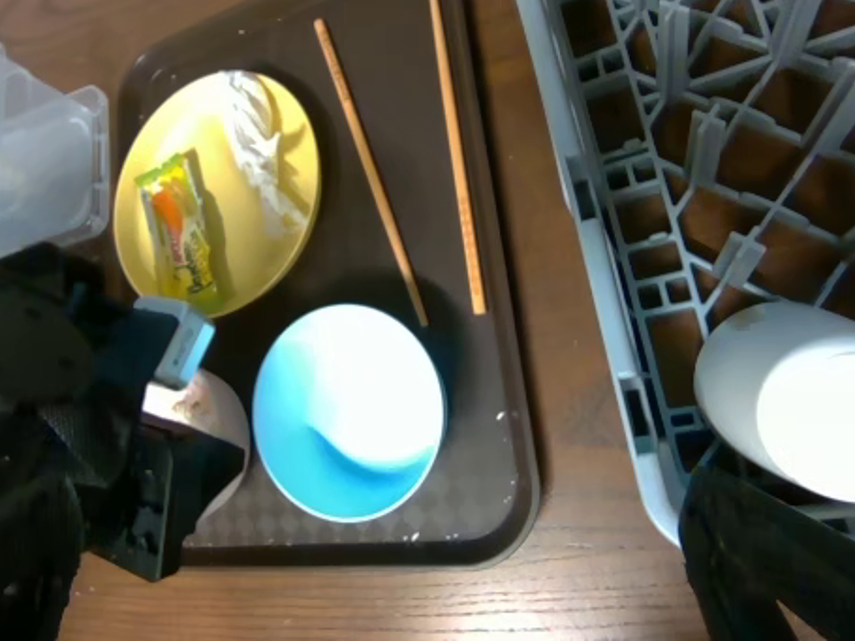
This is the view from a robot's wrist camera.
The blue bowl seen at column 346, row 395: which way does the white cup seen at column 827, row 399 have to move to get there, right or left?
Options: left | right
left
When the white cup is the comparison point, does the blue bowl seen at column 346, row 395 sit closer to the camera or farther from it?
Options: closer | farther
farther
